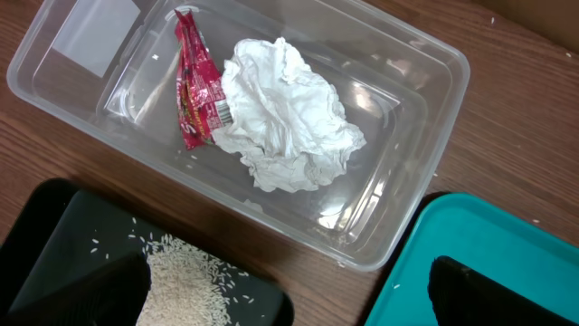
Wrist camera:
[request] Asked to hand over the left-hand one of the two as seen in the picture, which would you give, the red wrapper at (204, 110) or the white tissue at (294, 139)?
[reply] the red wrapper
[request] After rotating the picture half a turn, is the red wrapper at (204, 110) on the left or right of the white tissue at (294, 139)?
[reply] right
